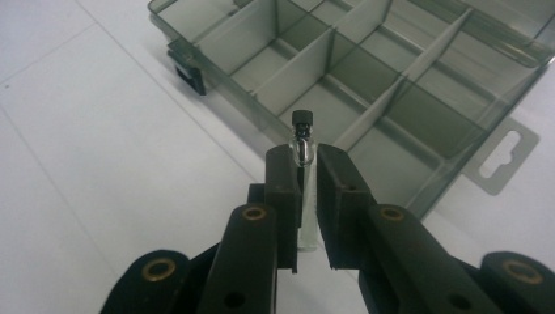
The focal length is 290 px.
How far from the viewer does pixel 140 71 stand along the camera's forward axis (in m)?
0.208

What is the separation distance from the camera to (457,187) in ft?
0.543

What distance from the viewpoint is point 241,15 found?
172mm

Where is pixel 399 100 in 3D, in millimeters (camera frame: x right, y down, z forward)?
(70, -32, 161)

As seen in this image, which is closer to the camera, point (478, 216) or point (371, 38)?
point (478, 216)

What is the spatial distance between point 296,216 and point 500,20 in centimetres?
24.1

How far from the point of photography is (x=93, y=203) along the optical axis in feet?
0.567

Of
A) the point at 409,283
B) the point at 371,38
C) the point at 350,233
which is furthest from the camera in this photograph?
the point at 371,38

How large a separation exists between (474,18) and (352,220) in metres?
0.163

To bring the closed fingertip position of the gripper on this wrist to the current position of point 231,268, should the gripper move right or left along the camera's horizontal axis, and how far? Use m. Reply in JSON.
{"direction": "left", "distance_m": 0.017}

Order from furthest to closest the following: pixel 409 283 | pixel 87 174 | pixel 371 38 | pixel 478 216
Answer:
pixel 371 38
pixel 87 174
pixel 478 216
pixel 409 283

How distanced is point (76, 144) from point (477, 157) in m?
0.235

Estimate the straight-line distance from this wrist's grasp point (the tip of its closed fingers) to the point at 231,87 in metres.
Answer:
0.072

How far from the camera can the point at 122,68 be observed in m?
0.210

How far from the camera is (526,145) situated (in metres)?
0.136

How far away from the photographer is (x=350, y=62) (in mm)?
170

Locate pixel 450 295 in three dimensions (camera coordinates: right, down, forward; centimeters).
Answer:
(2.8, 2.3, 4.6)

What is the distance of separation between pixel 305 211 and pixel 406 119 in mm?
111

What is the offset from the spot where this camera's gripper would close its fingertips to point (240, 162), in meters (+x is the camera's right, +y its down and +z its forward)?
(-0.032, -0.003, 0.065)

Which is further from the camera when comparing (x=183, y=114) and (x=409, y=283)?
(x=183, y=114)

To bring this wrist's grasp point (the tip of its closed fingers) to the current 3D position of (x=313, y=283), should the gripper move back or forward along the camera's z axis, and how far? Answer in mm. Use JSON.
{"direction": "forward", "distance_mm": 38}

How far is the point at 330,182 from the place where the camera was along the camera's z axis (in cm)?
7.9

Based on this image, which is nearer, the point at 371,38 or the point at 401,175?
the point at 401,175

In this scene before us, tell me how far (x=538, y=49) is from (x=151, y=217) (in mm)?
235

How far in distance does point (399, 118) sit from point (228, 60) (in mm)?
116

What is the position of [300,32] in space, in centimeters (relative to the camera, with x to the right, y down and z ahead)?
(1.5, -8.2, 18.6)

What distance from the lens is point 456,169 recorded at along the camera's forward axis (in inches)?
5.15
